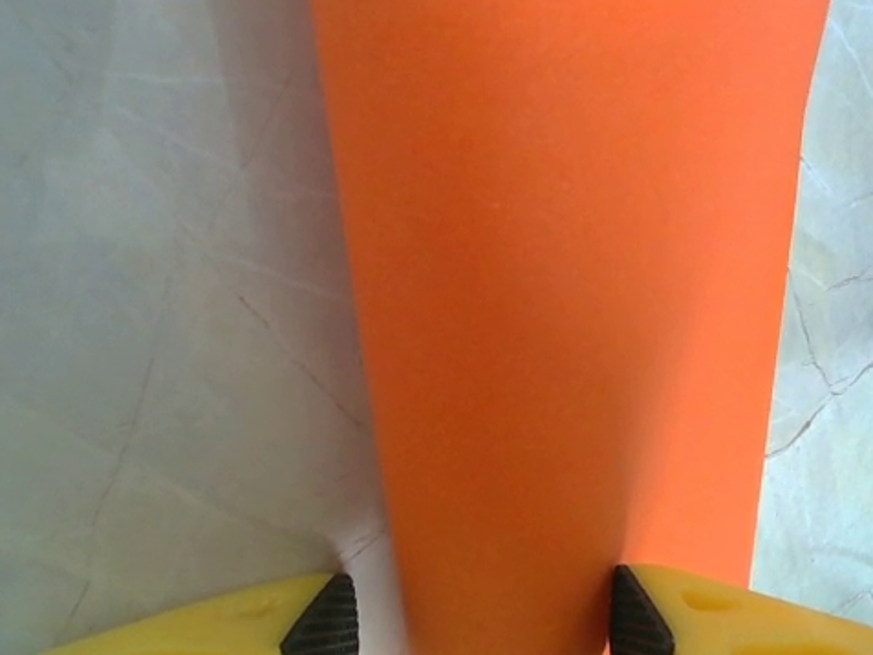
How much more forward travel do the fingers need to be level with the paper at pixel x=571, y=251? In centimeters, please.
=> 1.0 centimeters
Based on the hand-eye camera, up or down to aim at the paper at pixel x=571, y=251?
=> Up
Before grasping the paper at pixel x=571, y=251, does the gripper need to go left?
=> No
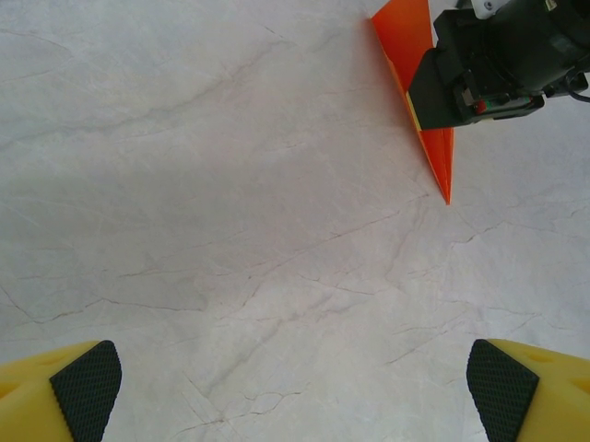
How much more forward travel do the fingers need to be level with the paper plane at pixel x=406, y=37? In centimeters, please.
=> 28.9 centimeters
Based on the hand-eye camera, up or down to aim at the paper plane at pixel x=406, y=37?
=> Up
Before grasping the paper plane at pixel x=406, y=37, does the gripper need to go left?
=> No
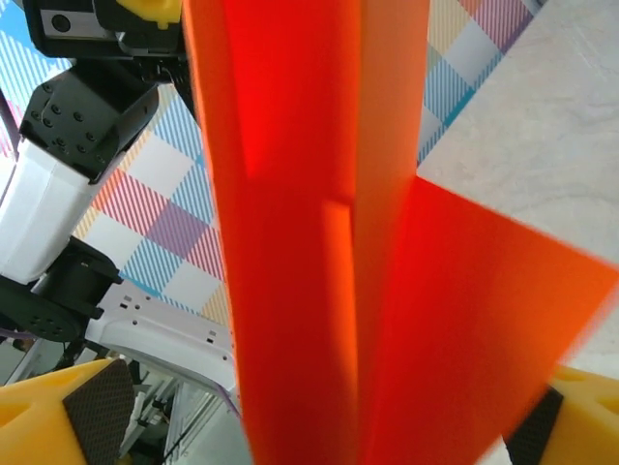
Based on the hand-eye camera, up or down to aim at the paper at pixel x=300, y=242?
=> Up
